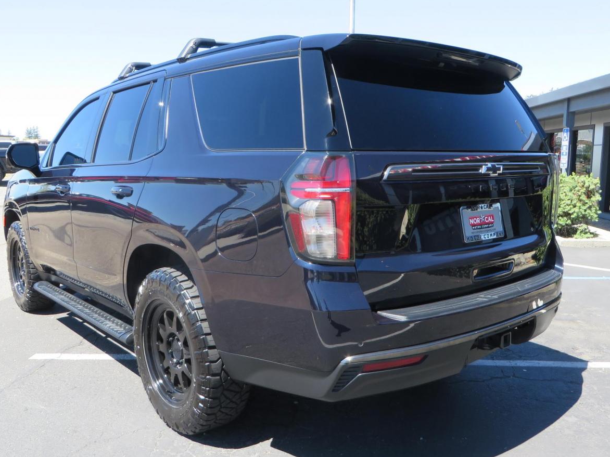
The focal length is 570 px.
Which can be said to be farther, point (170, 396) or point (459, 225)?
point (170, 396)

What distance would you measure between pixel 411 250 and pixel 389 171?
0.37 metres

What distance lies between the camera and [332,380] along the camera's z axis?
2.38 m

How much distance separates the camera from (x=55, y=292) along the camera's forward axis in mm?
4823

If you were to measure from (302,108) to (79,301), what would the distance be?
280 centimetres

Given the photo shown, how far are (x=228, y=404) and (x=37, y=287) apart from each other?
301 centimetres

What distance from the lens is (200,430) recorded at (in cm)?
304

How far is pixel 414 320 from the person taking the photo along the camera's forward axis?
2.41 m

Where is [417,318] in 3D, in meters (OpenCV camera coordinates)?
(0.48, 0.38, 2.42)

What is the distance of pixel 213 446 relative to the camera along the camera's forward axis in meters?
3.16

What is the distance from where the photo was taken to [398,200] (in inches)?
97.2

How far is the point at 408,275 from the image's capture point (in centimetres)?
250

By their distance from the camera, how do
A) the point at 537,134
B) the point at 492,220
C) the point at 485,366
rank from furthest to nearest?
the point at 485,366 → the point at 537,134 → the point at 492,220

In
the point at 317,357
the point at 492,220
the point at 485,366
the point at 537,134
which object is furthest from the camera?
the point at 485,366

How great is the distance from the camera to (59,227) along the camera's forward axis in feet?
15.0

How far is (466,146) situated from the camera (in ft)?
9.49

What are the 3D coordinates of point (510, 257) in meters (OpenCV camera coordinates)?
(1.07, 0.15, 2.98)

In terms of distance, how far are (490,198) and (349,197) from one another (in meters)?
0.88

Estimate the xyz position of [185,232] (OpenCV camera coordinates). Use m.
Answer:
(-0.61, 0.02, 2.93)

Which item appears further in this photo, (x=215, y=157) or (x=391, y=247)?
(x=215, y=157)

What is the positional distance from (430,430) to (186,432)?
1.38m

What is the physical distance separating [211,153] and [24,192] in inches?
124

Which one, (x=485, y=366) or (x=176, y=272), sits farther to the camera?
(x=485, y=366)
